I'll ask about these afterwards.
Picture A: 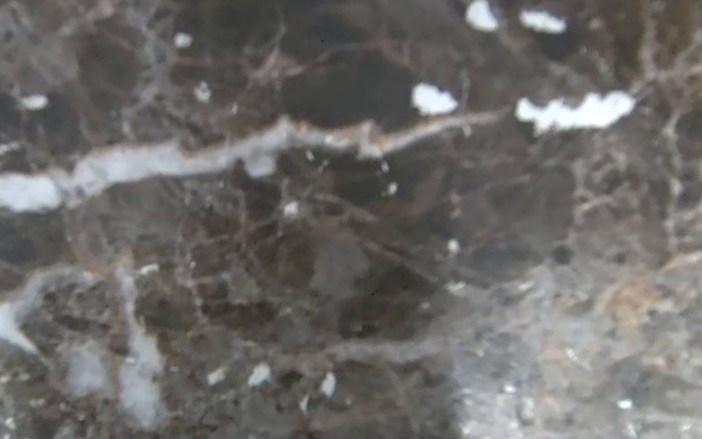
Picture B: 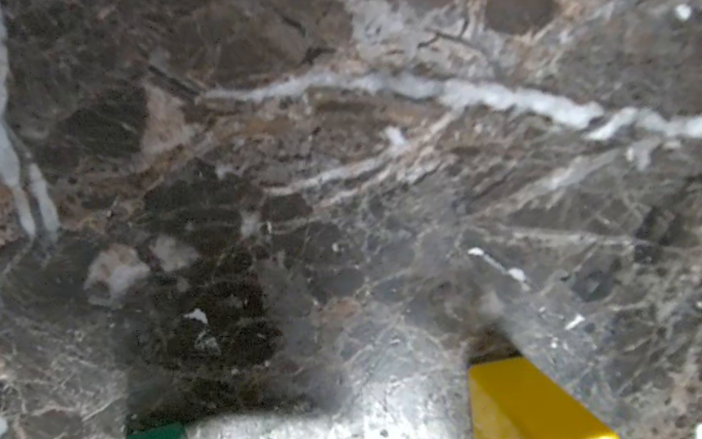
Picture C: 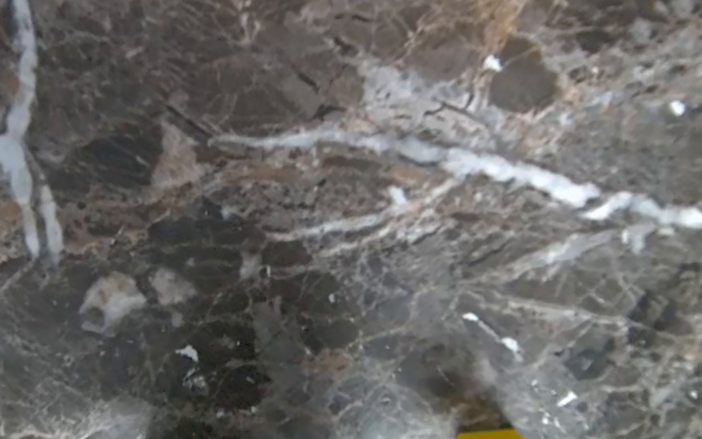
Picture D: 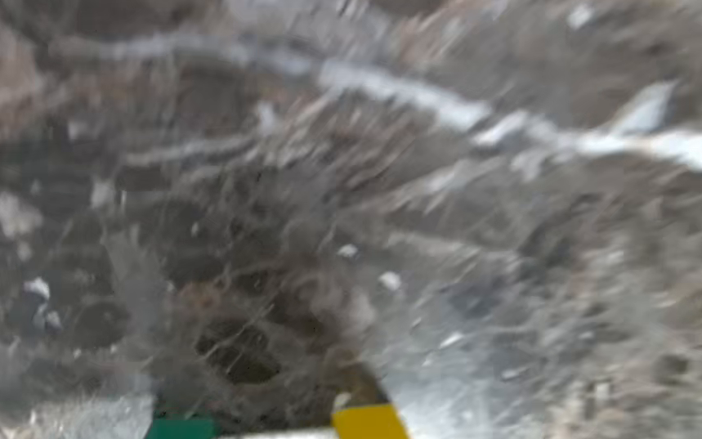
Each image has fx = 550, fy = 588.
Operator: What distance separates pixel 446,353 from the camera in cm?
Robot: roughly 13.5 centimetres
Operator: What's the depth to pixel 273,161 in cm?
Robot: roughly 12.3 centimetres
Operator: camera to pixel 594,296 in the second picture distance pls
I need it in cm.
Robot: roughly 15.1 centimetres
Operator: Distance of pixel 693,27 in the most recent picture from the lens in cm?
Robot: roughly 13.7 centimetres
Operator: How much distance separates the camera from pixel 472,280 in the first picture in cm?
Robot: roughly 9.4 centimetres
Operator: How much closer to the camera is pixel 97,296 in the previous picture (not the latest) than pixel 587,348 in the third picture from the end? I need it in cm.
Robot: 2.5 centimetres
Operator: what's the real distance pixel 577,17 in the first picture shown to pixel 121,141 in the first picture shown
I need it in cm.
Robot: roughly 7.1 centimetres
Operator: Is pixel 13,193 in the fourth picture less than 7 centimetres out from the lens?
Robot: no
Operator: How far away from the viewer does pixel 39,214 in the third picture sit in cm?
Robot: roughly 12.5 centimetres
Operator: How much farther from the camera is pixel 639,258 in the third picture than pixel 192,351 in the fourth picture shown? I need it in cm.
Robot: 2.5 centimetres
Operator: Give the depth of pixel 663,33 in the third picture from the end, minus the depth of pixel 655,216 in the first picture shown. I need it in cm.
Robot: 4.7 centimetres
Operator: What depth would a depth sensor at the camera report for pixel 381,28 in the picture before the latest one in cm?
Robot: roughly 13.8 centimetres
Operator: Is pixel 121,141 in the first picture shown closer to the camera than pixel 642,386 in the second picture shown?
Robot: yes
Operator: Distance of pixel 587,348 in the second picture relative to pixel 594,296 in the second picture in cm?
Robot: roughly 1.3 centimetres
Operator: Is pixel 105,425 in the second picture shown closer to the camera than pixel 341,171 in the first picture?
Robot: no
